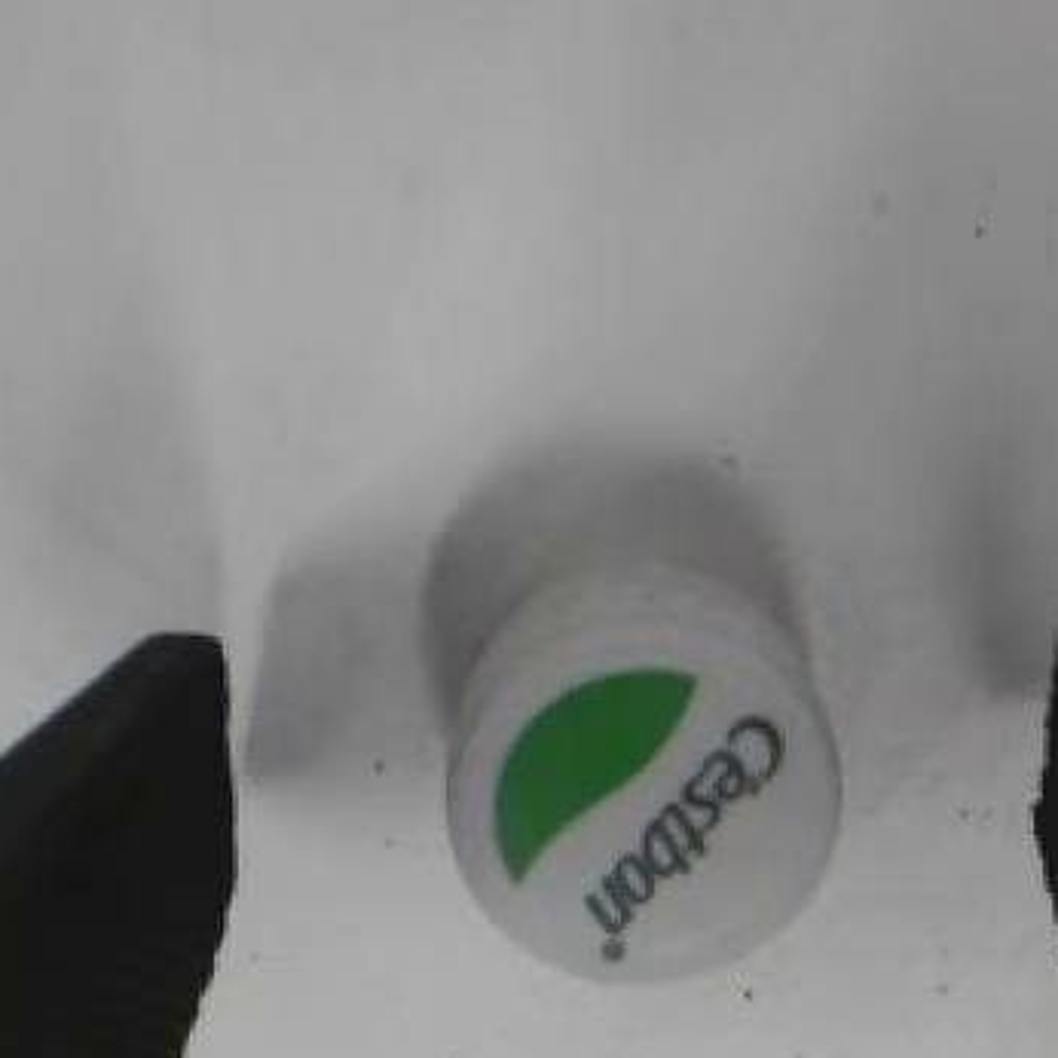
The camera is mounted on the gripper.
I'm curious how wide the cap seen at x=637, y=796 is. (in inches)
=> About 1.2 in.
